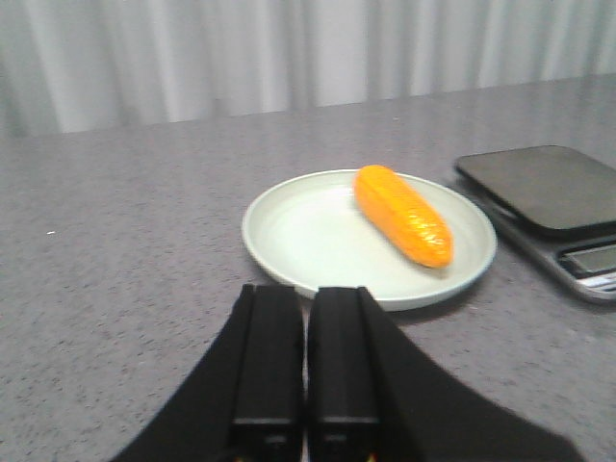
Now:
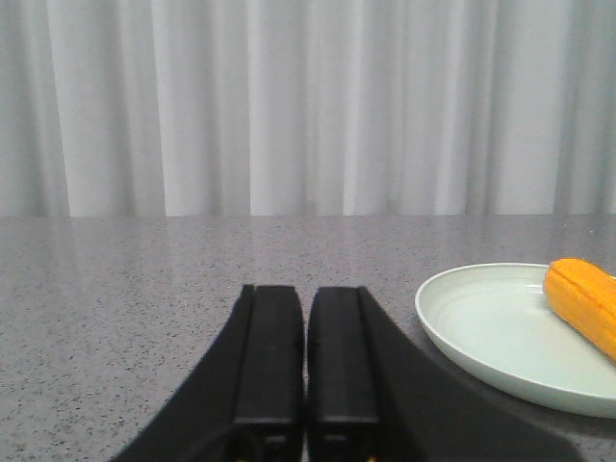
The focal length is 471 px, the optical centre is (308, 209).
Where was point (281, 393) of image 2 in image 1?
on the gripper
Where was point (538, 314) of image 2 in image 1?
[349, 215]
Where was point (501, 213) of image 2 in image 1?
[322, 104]
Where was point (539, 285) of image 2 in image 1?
[350, 188]
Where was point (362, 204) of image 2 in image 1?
[188, 107]
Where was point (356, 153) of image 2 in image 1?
[173, 53]
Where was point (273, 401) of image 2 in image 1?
on the gripper
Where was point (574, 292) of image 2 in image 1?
[375, 198]
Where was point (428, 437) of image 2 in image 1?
on the gripper
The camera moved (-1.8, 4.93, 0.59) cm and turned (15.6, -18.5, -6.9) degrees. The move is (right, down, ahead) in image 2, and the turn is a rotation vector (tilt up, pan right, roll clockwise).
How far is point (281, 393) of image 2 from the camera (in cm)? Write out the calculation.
In image 1: it moves with the camera, so can't triangulate
Depth ≈ 7.7 cm
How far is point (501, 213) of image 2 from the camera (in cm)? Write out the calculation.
In image 1: (322, 104)
Lens distortion: small
Without the rotation = (322, 104) rotated by (-15.6, 18.5, 6.9) degrees = (485, 244)
Shift in y = 244 − 213 = 31 px
Pixels from centre = 244 − 209 = 35 px
Depth = (focal length × move down − pixels from centre × move ahead) ÷ shift = (471 × 4.93 − 35 × 0.59) ÷ 31 = (2322.03 − 20.65) ÷ 31 = 2301.38 ÷ 31 = 74.2 cm
